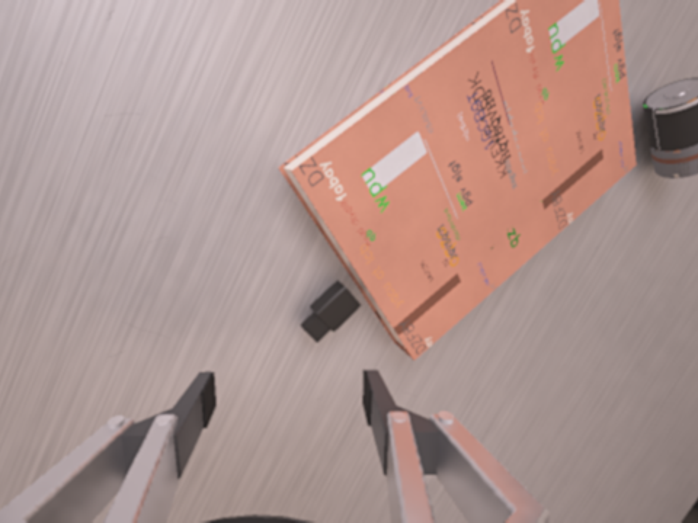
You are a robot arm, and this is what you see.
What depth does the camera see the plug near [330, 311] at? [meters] 0.19
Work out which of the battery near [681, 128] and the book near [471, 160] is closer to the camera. book
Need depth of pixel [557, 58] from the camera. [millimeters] 197
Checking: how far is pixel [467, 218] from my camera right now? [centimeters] 20
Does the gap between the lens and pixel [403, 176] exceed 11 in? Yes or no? no
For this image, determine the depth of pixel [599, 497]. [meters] 0.49
